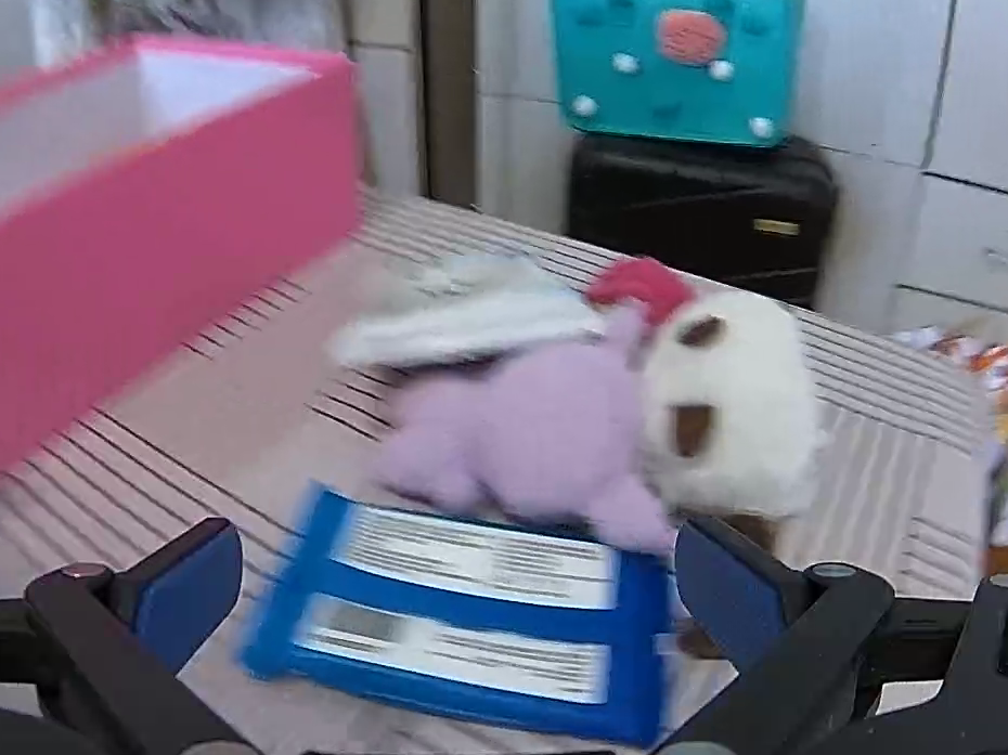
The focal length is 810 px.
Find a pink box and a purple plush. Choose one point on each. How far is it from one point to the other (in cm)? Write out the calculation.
Pink box: pixel (37, 239), depth ≈ 29.2 cm
Purple plush: pixel (543, 435), depth ≈ 27.8 cm
Gap in the image plane ≈ 21.1 cm
Depth gap = 29.2 - 27.8 = 1.4 cm
Distance = sqrt(gap in the image plane^2 + depth gap^2) = sqrt(21.1^2 + 1.4^2) = 21.1 cm
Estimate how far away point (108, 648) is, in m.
0.07
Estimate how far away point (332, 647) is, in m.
0.23
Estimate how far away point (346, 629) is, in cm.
23.6
